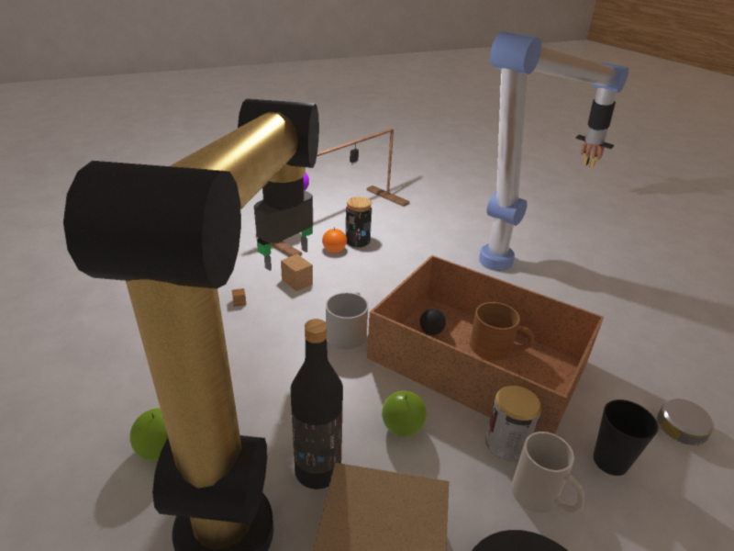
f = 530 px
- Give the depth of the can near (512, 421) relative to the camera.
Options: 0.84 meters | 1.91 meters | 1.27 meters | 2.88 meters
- 0.84 meters
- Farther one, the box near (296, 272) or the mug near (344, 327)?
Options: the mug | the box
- the box
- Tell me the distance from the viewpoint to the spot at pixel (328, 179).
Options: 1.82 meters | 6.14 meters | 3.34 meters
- 1.82 meters
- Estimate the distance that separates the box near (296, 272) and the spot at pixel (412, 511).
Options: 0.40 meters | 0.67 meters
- 0.67 meters
